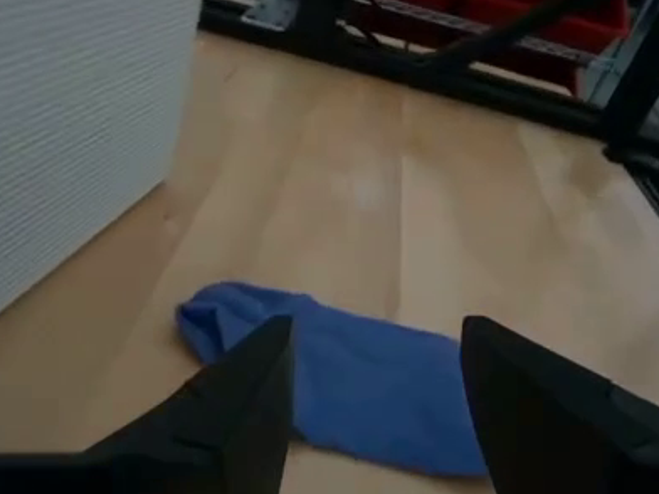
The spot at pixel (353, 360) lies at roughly 26.3 centimeters from the camera.
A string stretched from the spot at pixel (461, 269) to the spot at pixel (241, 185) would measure 15.4 centimeters.
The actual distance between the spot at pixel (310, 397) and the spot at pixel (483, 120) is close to 43.2 centimeters.
